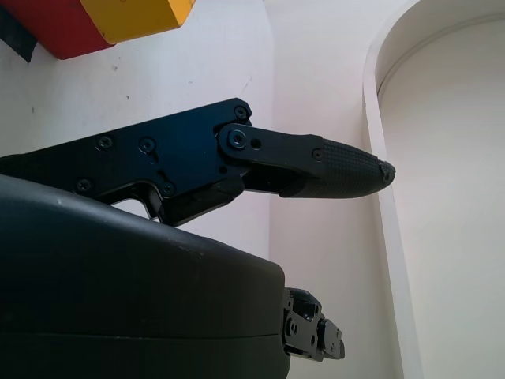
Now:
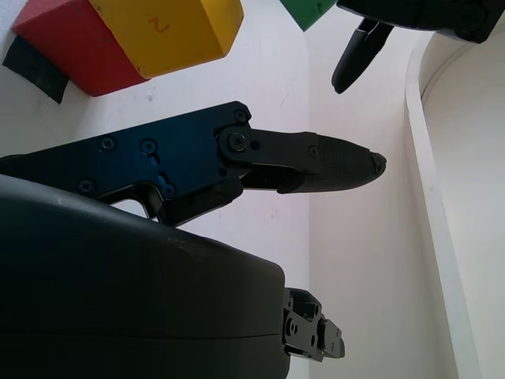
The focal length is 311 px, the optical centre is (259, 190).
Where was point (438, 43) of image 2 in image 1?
[394, 40]
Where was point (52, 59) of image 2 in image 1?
[21, 20]
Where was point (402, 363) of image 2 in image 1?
[353, 332]
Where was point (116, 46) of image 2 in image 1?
[83, 12]
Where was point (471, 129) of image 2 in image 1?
[421, 123]
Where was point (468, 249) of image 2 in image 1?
[414, 231]
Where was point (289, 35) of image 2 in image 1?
[254, 26]
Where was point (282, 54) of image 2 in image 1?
[247, 43]
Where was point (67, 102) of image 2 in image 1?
[36, 62]
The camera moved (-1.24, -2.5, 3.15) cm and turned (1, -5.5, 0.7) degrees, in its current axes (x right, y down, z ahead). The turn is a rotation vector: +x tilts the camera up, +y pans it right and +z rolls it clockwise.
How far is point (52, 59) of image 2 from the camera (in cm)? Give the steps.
Match in image 1: (21, 20)
Lens distortion: small
Without the rotation = (21, 20) rotated by (-1, 5.5, -0.7) degrees = (65, 40)
Disparity in y = 40 - 59 = -19 px
Pixels from centre = 40 - 190 = -150 px
Depth = (focal length * move down - pixels from centre * move ahead) / disparity = (311 * (-2.5) - (-150) * 3.15) / (-19) = (-777.5 - (-472.5)) / (-19) = -305 / (-19) = 16.1 cm
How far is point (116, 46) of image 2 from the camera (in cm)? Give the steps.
Match in image 1: (83, 12)
Lens distortion: small
Without the rotation = (83, 12) rotated by (-1, 5.5, -0.7) degrees = (120, 29)
Disparity in y = 29 - 46 = -17 px
Pixels from centre = 29 - 190 = -161 px
Depth = (focal length * move down - pixels from centre * move ahead) / disparity = (311 * (-2.5) - (-161) * 3.15) / (-17) = (-777.5 - (-507.15)) / (-17) = -270.35 / (-17) = 15.9 cm
